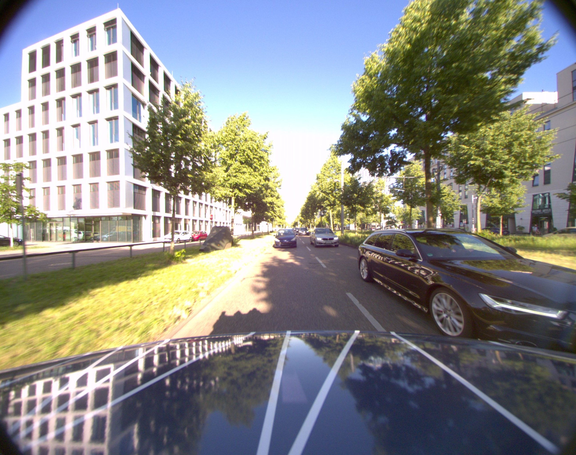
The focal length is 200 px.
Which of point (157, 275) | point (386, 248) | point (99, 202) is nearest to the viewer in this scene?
point (386, 248)

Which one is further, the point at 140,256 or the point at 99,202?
the point at 99,202

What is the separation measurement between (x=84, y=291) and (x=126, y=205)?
68.7 ft

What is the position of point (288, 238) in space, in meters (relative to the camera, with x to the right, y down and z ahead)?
(-0.02, 0.70, 15.45)

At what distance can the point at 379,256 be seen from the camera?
4.65 m

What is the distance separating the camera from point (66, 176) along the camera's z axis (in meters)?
23.6

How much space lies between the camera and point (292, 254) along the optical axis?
41.1 ft

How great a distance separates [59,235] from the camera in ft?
90.0

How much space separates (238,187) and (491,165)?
20.6 m

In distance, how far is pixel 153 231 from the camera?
2612cm

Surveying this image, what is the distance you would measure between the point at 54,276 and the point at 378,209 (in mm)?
41189

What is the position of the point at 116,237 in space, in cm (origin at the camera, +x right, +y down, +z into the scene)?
(-1986, 91, 2320)

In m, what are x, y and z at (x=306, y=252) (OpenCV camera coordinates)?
(1.13, 1.49, 13.52)

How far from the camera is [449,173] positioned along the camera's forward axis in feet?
175

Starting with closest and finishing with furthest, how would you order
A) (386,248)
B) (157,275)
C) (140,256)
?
(386,248), (157,275), (140,256)

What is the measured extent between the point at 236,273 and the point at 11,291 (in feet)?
18.0

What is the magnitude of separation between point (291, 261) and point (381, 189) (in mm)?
34091

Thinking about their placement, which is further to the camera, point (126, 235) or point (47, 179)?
point (47, 179)

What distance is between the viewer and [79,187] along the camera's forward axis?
23.0 m

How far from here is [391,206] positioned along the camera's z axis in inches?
1432

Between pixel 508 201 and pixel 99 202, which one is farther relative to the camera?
pixel 508 201

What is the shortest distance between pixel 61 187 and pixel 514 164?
45.0 m

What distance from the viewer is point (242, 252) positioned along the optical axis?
12861 millimetres
